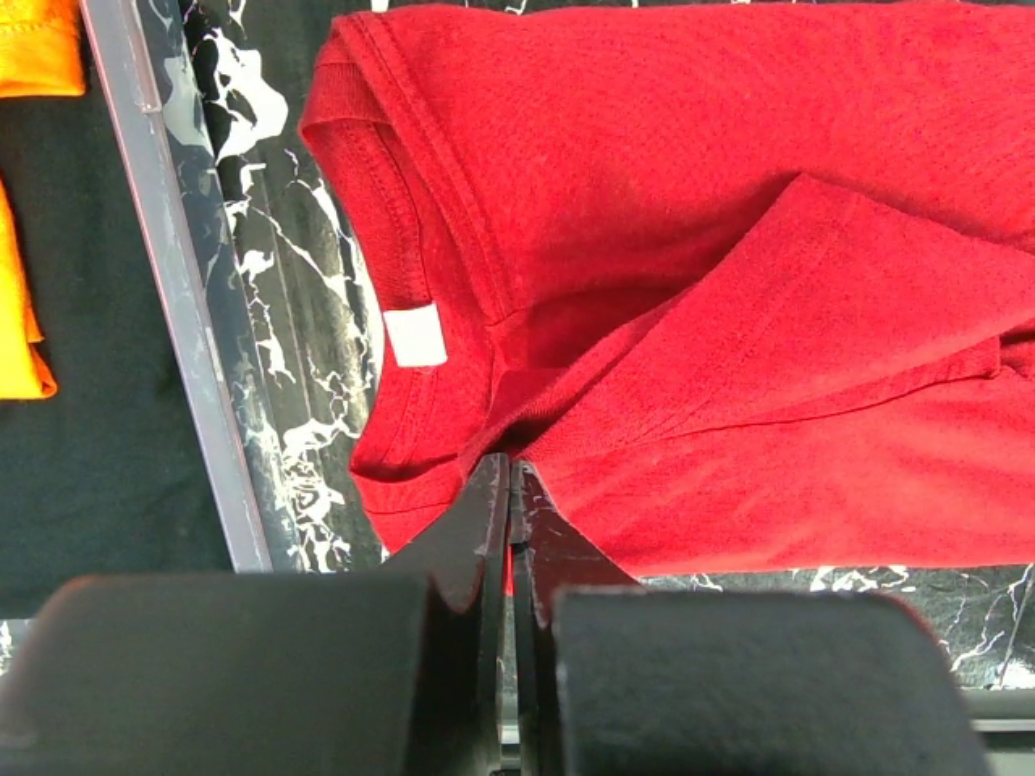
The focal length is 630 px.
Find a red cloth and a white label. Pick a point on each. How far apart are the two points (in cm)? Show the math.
Red cloth: pixel (720, 243), depth ≈ 23.7 cm
White label: pixel (414, 330), depth ≈ 25.2 cm
Offset in the image plane ≈ 12.2 cm
Depth offset = 25.2 - 23.7 = 1.5 cm
Straight-line distance = sqrt(offset in the image plane^2 + depth offset^2) = sqrt(12.2^2 + 1.5^2) = 12.3 cm
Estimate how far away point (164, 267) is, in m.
0.171
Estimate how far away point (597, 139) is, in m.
0.224
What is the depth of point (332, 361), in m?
0.270
